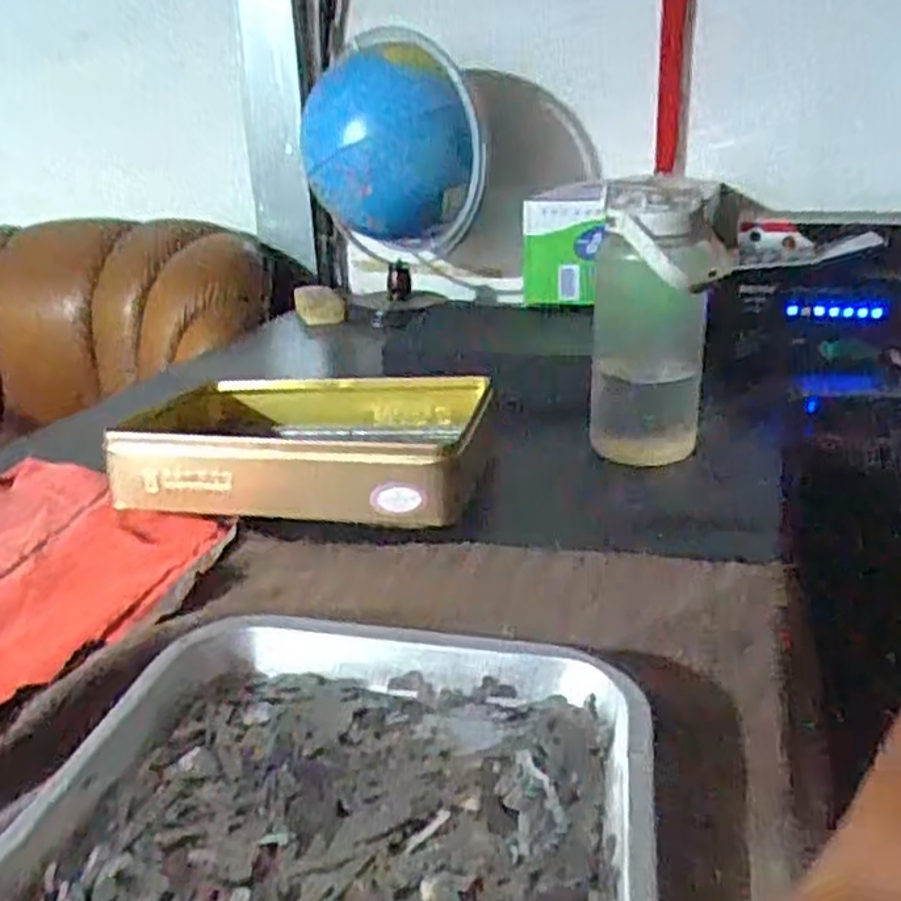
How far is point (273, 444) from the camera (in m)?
0.723
